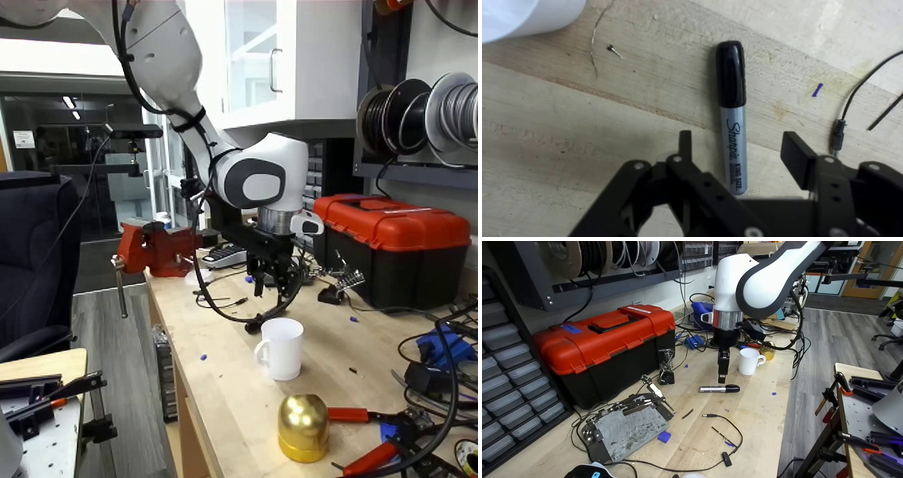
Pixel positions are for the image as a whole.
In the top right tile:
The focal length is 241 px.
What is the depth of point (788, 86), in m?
0.218
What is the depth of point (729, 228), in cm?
7.1
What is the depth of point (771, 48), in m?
0.202
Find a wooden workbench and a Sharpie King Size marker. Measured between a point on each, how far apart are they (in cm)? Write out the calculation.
Wooden workbench: pixel (564, 184), depth ≈ 21.6 cm
Sharpie King Size marker: pixel (733, 138), depth ≈ 21.0 cm
Difference across the image ≈ 15.6 cm
Depth difference = 21.6 − 21.0 = 0.6 cm
Distance = √(difference across the image² + depth difference²) = √(15.6² + 0.6²) = 15.6 cm
